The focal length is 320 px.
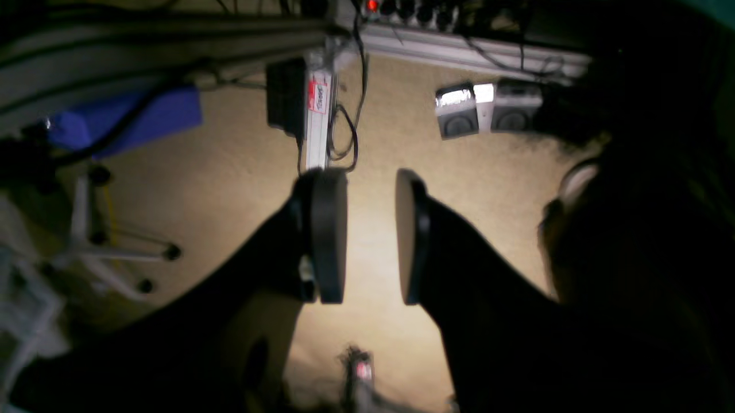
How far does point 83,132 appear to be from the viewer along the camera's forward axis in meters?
0.252

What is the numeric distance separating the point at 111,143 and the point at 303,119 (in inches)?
24.42

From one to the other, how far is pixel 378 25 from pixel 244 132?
1.969 feet

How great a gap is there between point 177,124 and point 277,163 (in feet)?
2.533

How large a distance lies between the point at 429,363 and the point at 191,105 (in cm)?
137.1

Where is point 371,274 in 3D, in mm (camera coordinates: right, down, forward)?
(10, 255, 1188)

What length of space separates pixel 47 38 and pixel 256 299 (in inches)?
10.93

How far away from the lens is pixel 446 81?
31.99 inches

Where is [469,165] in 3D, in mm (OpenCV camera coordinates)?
(292, -120, 908)

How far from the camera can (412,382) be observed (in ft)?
4.777

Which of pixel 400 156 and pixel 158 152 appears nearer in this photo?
pixel 400 156

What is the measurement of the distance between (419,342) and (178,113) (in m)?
1.254

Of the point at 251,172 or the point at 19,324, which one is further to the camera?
the point at 251,172

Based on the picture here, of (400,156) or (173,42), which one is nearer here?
(173,42)

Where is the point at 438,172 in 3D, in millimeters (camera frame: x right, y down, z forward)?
(210, -101, 938)

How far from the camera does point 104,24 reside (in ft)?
0.785

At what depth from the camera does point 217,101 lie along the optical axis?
1.022 metres

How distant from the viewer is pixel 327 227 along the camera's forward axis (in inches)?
3.36

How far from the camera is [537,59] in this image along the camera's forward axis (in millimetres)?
634

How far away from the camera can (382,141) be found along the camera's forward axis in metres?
0.929

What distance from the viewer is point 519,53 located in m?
0.636

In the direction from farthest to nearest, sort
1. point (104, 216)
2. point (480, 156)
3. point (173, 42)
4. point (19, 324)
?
point (104, 216)
point (480, 156)
point (19, 324)
point (173, 42)

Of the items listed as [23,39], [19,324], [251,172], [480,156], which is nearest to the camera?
[23,39]
